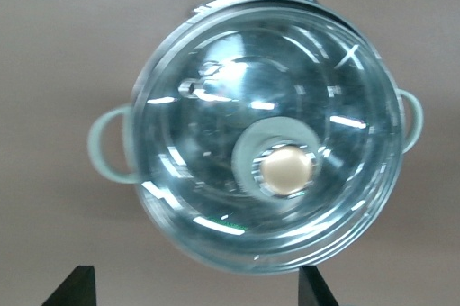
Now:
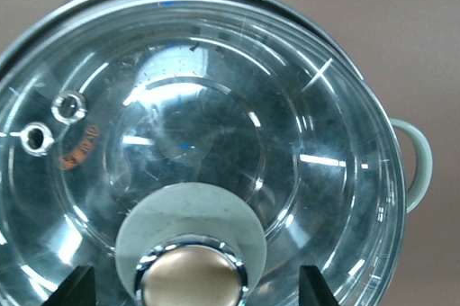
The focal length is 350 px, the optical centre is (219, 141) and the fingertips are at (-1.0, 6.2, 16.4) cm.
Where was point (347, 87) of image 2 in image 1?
[368, 64]
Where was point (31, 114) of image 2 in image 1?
[184, 71]
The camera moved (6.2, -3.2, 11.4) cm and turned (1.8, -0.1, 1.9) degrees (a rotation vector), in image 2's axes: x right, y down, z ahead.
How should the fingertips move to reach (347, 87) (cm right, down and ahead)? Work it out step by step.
Same point in image 1: (368, 64)
Lens distortion: small, but the point shifts too little to triangulate reliably
Depth ≈ 16.6 cm
Right of the camera = (x - centre x) * depth / focal length = (347 - 219) * 16.6 / 350 = 6.1 cm
Down from the camera = (y - centre y) * depth / focal length = (87 - 141) * 16.6 / 350 = -2.6 cm
Offset = (right, down, depth) - fingertips = (6.1, -2.6, 16.6) - (-1.0, 6.2, 16.4) = (7.1, -8.8, 0.2) cm
Would the fingertips close on that exact spot? no
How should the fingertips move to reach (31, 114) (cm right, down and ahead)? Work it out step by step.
Same point in image 1: (184, 71)
Lens distortion: small
With the camera's turn undone = (184, 71) rotated by (-1.8, 0.1, -1.9) degrees = (183, 84)
Disparity in x = 183 - 31 = 152 px
Pixels from centre = 183 - 219 = -36 px
Depth = (focal length * move right - pixels from centre * move ahead) / disparity = (350 * 6.2 - (-36) * 11.4) / 152 = (2170 - (-410.4)) / 152 = 2580.4 / 152 = 17.0 cm
Right of the camera ≈ -9.3 cm
Down from the camera ≈ -1.3 cm
Offset = (right, down, depth) - fingertips = (-9.3, -1.3, 17.0) - (-1.0, 6.2, 16.4) = (-8.3, -7.5, 0.6) cm
Would the fingertips close on that exact spot? no
